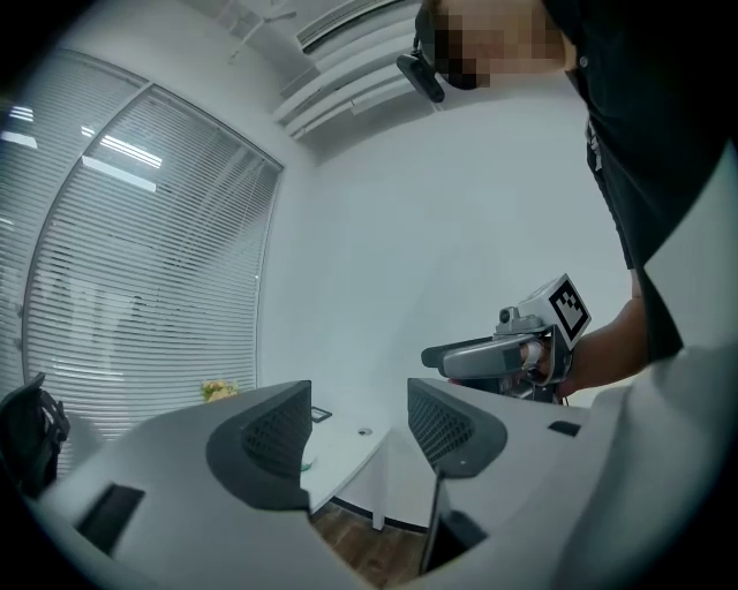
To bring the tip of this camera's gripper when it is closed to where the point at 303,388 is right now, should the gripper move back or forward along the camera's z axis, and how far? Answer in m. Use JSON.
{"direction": "back", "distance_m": 0.029}

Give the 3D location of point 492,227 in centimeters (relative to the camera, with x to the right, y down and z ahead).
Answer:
(57.0, -31.1, 66.8)

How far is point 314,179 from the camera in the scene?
4.293 ft

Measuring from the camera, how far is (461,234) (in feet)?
2.393

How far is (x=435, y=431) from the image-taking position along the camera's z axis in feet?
0.230

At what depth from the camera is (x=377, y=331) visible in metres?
0.844

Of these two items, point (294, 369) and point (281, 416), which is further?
point (294, 369)

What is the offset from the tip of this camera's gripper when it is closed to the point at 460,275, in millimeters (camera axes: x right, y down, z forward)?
(398, -139, 600)

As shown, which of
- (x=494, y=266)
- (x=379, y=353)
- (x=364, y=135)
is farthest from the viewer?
(x=364, y=135)

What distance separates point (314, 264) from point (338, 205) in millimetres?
438

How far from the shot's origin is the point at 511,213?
2.072ft

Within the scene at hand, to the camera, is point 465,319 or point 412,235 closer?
point 465,319

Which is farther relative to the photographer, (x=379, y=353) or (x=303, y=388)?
(x=379, y=353)

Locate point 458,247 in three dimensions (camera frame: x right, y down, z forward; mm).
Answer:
(413, -222, 731)

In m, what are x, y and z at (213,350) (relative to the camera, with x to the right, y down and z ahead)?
(-0.710, 0.257, 0.625)

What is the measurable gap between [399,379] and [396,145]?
4.785 ft

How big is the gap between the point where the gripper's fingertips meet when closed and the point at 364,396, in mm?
847

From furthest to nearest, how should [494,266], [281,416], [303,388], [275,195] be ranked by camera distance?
[275,195] > [494,266] > [303,388] > [281,416]

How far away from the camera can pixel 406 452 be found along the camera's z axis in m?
0.669

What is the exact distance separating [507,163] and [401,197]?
0.635 m

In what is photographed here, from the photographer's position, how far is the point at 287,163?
3.505 ft

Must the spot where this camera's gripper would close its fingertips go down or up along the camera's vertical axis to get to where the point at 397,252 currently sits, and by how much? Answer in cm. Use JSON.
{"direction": "up", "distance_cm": 26.9}

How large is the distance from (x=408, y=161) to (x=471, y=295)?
89.2 centimetres

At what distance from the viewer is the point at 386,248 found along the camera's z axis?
892 mm

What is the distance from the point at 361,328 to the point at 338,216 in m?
0.747

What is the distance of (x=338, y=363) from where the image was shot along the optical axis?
3.003 ft

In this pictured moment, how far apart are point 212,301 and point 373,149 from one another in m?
1.419
